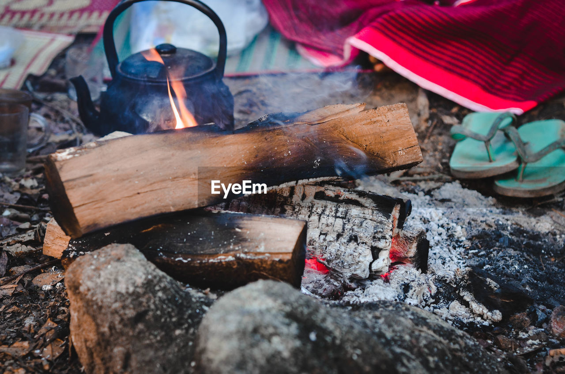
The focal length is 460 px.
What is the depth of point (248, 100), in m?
0.950
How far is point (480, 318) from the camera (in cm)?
52.4
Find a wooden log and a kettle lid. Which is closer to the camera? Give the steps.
Wooden log: pixel (220, 158), depth ≈ 50.4 cm
Kettle lid: pixel (165, 64), depth ≈ 63.2 cm
Compare the depths: 50.4 < 63.2
Closer to the camera: wooden log
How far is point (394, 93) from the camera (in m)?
0.931
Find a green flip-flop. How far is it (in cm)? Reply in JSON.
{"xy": [483, 146], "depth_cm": 81.5}
